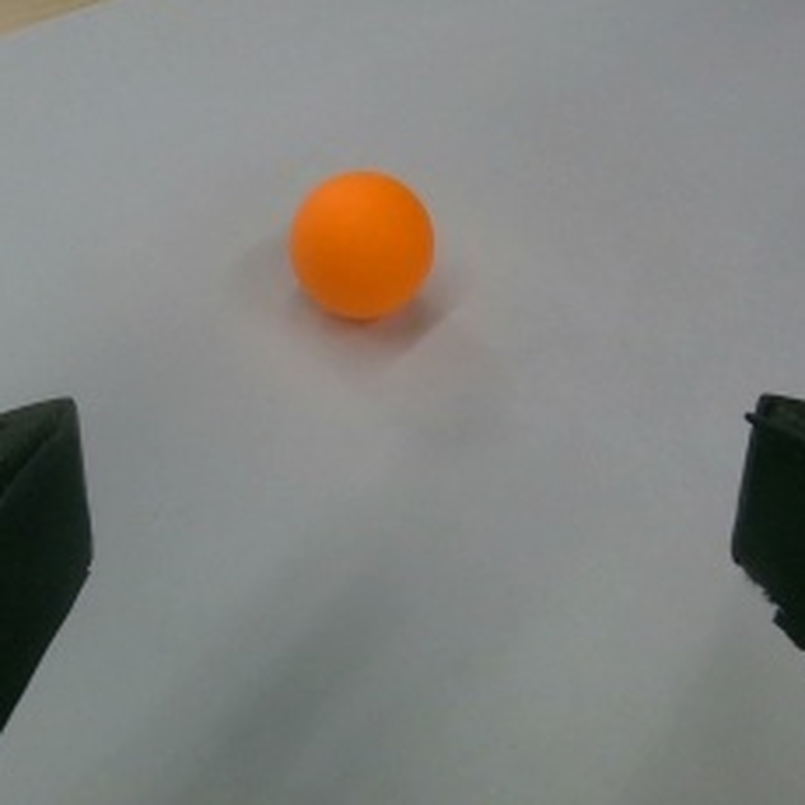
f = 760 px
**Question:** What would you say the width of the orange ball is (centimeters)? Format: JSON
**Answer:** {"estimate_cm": 3.7}

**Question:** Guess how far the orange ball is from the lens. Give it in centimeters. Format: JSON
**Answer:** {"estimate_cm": 19.4}

